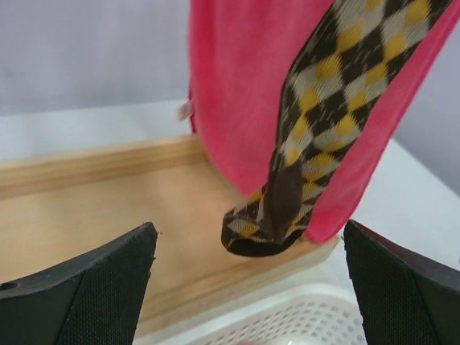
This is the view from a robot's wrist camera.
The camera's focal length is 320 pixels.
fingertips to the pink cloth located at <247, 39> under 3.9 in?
no

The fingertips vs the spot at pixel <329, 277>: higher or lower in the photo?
higher

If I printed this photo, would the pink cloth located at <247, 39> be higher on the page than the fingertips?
yes

